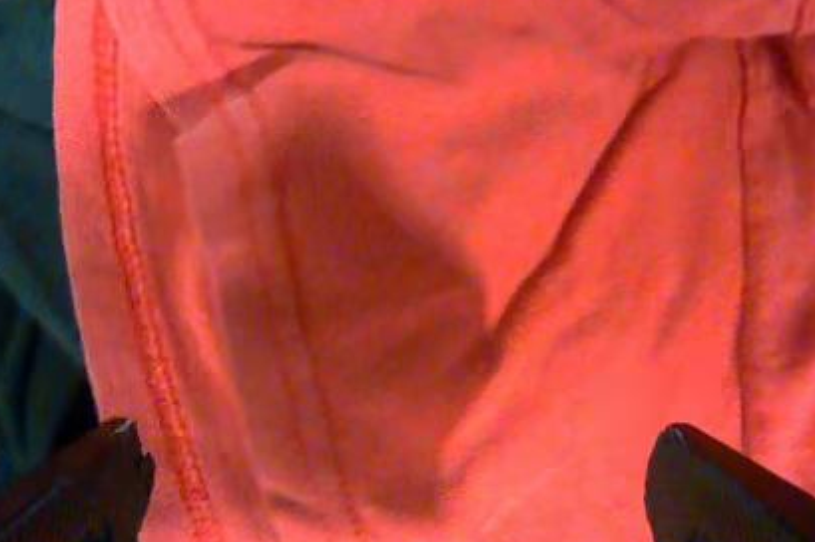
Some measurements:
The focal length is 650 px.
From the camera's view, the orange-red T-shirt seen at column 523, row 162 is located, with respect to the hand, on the right.
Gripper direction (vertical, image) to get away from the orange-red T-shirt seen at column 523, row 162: down.
